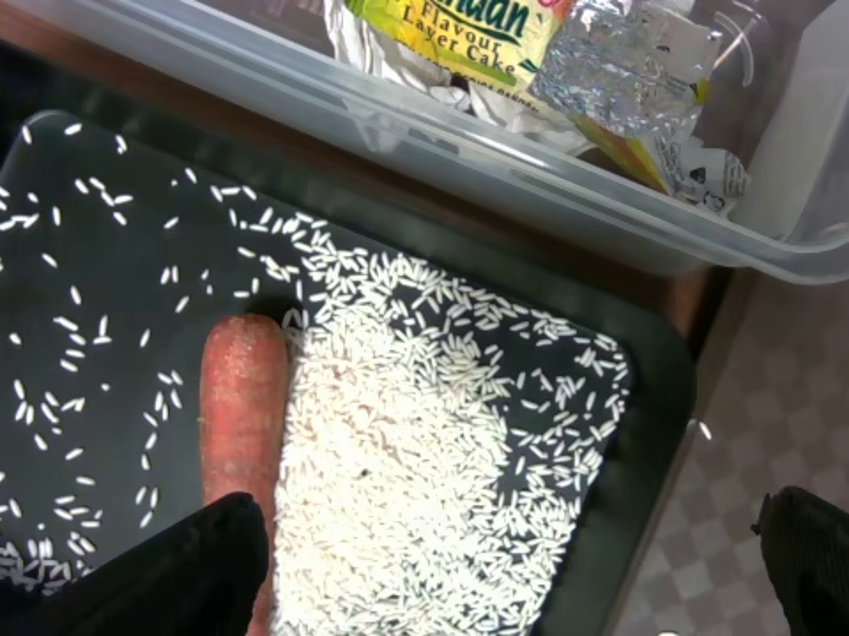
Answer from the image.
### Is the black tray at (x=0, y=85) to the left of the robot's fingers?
Yep.

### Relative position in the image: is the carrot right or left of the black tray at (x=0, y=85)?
Right.

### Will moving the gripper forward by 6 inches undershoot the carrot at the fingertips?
Nope.

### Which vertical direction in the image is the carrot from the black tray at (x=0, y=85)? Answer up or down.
Down.

